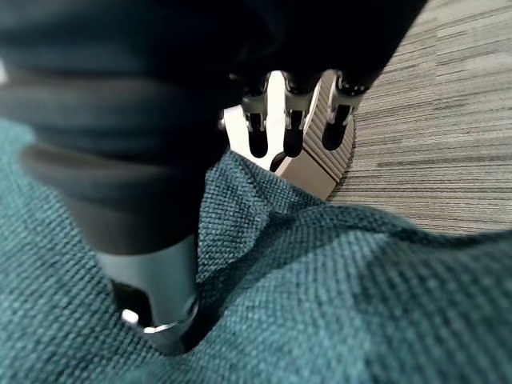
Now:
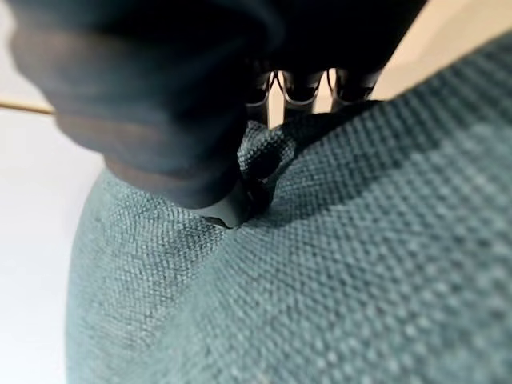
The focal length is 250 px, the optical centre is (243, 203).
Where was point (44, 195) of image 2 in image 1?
out of view
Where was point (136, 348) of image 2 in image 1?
out of view
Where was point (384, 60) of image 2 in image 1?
on the gripper
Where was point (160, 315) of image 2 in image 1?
out of view
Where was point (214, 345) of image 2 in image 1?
out of view
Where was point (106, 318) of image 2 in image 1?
out of view
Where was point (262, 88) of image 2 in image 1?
on the gripper
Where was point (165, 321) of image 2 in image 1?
out of view
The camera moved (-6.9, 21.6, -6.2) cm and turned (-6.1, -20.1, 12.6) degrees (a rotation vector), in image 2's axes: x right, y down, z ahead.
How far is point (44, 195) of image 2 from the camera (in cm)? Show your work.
In image 1: out of view, so can't triangulate
Depth by eye ≈ 64.8 cm
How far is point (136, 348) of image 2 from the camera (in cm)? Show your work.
In image 1: out of view, so can't triangulate
Depth by eye ≈ 11.7 cm
